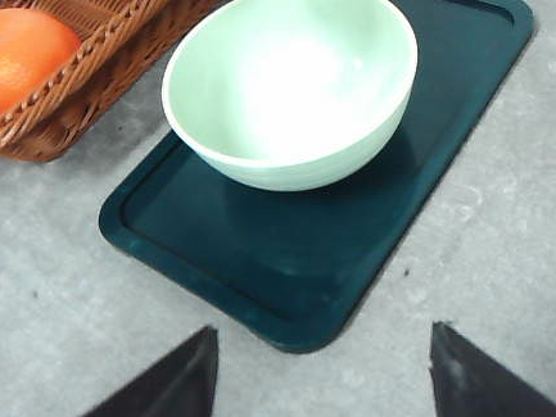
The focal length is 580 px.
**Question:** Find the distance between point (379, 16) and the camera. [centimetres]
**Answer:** 31.2 cm.

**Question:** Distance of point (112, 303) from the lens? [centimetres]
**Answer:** 32.1 cm.

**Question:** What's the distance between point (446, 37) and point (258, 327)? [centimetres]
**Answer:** 22.1 cm.

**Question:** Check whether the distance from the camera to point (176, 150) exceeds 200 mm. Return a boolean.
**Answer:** True

